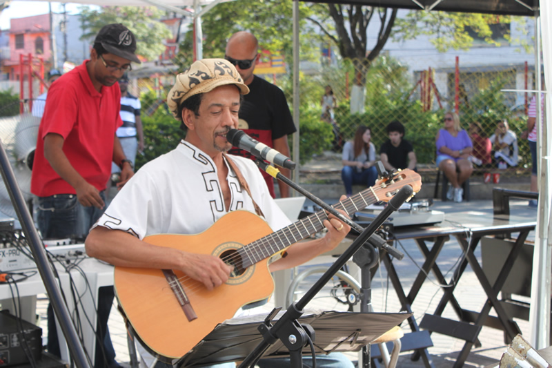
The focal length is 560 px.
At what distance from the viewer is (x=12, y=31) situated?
61.9 feet

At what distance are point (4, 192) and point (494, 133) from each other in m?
9.50

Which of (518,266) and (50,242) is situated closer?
(50,242)

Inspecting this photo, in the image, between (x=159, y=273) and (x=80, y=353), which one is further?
(x=159, y=273)

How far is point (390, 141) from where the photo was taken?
30.8ft

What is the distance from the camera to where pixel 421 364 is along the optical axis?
3.72 m

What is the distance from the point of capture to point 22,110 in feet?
13.0

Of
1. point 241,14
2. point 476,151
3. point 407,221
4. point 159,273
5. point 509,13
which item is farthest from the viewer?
point 241,14

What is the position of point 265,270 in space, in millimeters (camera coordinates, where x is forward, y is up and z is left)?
(2383, -367, 45)

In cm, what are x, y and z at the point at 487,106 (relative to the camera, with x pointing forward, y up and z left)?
(1103, 151, -414)

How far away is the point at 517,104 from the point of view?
11555 mm

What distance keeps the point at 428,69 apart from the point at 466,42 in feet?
17.7

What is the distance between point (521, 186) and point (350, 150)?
3.81 m

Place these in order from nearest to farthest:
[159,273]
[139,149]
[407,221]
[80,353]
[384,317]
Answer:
[80,353] < [384,317] < [159,273] < [407,221] < [139,149]

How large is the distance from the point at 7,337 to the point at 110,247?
34.3 inches

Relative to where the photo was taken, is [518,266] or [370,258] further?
[518,266]

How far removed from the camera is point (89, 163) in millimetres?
3549

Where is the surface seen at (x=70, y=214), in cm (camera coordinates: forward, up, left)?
(354, -19, 129)

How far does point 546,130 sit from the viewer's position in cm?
300

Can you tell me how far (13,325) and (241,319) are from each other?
55.7 inches

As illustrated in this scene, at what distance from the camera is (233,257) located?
2385mm

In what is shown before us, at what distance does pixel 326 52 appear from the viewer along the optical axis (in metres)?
20.8

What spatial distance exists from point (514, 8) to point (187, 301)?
3.83 meters
